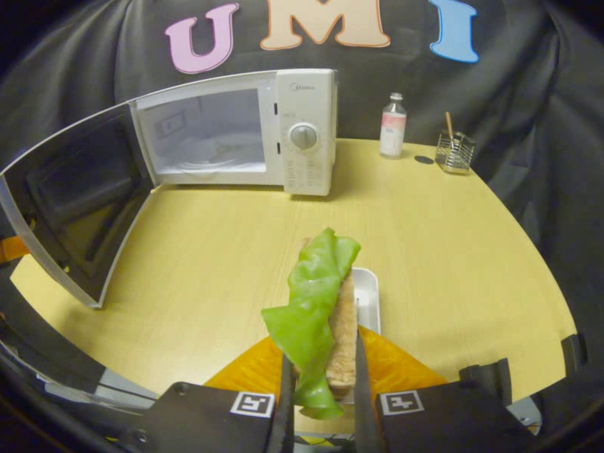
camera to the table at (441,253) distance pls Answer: ~31.9 cm
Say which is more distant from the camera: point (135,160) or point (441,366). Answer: point (135,160)
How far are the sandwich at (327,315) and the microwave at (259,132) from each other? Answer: ~38.7 cm
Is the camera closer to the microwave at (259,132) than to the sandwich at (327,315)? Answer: no
